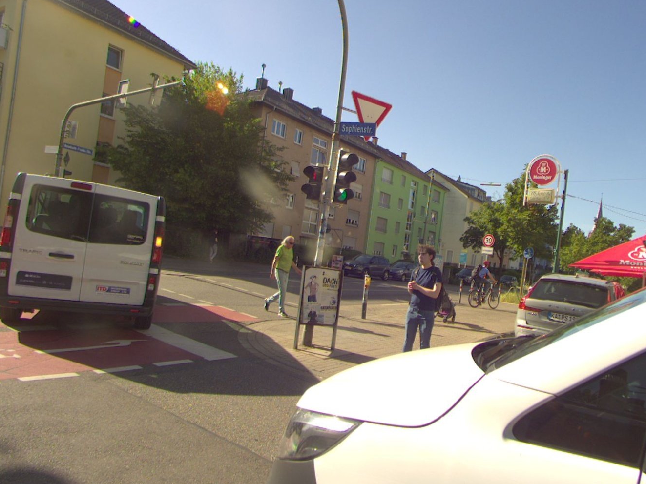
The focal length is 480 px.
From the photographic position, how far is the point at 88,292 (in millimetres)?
6484

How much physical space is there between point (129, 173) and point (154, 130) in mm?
3294

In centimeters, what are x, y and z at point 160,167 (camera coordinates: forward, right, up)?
(2581, -830, 365)

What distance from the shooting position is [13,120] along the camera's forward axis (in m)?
26.4

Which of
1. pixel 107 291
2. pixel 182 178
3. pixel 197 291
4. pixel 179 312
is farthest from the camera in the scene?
pixel 182 178

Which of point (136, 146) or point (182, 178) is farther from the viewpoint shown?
point (136, 146)

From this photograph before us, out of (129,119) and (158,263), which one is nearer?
(158,263)

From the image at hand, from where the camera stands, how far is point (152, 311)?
6.72 m

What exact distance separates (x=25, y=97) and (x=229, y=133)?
1067cm

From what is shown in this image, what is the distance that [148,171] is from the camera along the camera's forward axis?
26074mm

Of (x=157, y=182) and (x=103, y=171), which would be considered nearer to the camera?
(x=157, y=182)

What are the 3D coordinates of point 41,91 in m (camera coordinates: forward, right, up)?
(27.17, -14.66, 7.51)

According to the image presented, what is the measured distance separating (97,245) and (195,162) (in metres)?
21.4

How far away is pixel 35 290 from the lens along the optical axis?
628 cm

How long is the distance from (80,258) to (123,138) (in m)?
26.6

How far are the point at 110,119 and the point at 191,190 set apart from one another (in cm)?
950

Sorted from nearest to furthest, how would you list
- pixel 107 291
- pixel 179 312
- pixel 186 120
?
1. pixel 107 291
2. pixel 179 312
3. pixel 186 120

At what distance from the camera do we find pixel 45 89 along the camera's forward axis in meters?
27.3

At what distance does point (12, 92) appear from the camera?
1031 inches

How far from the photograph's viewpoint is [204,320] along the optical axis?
9123 mm

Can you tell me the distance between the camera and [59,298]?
6381 millimetres

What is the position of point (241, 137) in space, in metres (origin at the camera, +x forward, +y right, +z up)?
(24.98, -4.10, 5.05)

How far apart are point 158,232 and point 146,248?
0.83ft
